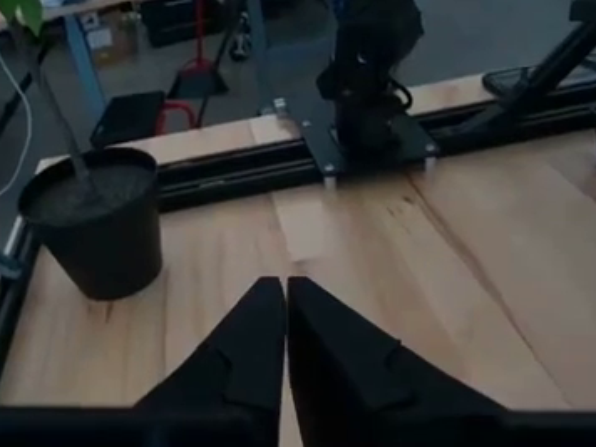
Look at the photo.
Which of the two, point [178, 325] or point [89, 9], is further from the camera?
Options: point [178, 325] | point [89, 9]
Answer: point [89, 9]
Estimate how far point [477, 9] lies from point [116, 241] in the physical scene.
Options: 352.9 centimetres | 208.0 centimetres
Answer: 352.9 centimetres
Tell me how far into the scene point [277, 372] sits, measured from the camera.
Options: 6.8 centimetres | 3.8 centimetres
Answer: 6.8 centimetres
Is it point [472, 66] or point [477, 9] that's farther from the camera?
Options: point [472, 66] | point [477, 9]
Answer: point [477, 9]
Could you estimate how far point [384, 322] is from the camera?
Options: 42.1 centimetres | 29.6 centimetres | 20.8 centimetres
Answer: 42.1 centimetres
